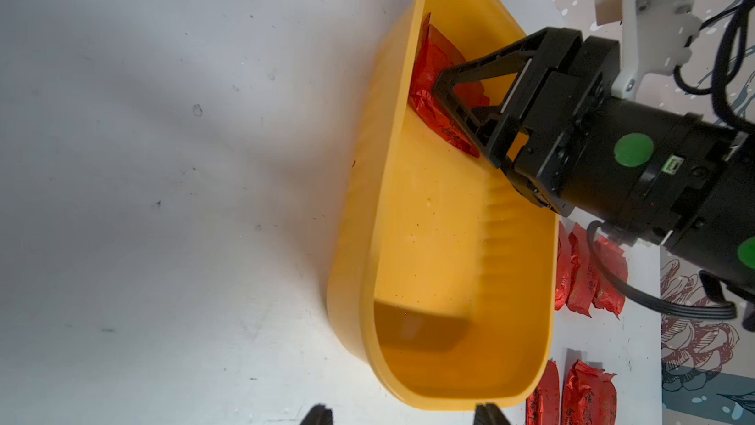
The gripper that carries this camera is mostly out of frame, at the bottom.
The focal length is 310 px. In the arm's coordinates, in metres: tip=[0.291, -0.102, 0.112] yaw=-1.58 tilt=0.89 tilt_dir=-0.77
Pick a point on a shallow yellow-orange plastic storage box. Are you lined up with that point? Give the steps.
Shallow yellow-orange plastic storage box: at (443, 276)
Spot straight below the gripper: (289, 357)
Error right in the image ~ 0.114 m
Error up in the image ~ 0.042 m
Image right, in the arm's axes = (cos(yaw), sin(yaw)) = (cos(-1.58), sin(-1.58)) = (-0.009, -1.000)
Image up, in the arm's axes = (-sin(yaw), cos(yaw)) = (1.000, -0.009)
Move = error right * image right + error up * image up = 0.114 * (-0.009, -1.000) + 0.042 * (1.000, -0.009) = (0.041, -0.114) m
New position = tip + move = (0.291, -0.102) + (0.041, -0.114) = (0.332, -0.216) m
Distance to move = sqrt(0.041**2 + (-0.114)**2) = 0.121 m
Lined up (within 0.02 m)? 0.121 >= 0.02, so no
